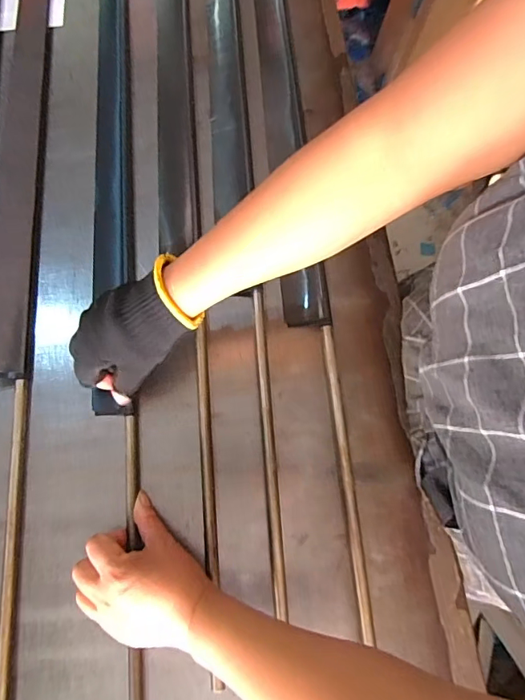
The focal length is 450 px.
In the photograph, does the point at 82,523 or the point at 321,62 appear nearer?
the point at 82,523

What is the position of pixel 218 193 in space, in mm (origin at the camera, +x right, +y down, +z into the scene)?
(-56, -183, 523)

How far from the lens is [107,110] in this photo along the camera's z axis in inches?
21.83

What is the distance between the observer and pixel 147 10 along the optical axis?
603 mm

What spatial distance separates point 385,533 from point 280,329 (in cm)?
21.9

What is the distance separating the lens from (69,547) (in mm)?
403

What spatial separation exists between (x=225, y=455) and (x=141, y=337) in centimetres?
15.5

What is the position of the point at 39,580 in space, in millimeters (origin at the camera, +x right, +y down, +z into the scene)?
(-209, 214, 394)

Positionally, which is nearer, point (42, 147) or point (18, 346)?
point (18, 346)

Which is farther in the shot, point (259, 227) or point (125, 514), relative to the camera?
point (125, 514)

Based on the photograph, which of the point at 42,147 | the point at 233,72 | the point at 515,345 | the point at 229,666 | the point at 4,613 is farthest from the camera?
the point at 233,72

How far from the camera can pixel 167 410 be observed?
448 millimetres

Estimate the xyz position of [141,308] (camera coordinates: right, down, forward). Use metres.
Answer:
(-0.105, -0.035, 0.369)

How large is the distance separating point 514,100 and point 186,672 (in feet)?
1.536

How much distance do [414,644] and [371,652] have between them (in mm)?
141

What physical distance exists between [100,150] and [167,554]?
0.469 meters

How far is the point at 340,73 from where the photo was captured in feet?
1.941

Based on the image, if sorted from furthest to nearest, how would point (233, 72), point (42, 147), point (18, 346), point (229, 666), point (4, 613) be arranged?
1. point (233, 72)
2. point (42, 147)
3. point (18, 346)
4. point (4, 613)
5. point (229, 666)

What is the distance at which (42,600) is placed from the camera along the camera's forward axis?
0.391 meters

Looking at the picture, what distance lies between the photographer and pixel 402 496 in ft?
1.495

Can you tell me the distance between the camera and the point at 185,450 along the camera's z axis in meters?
0.443

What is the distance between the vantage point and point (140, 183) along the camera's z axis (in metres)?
0.530

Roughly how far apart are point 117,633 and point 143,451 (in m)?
0.154
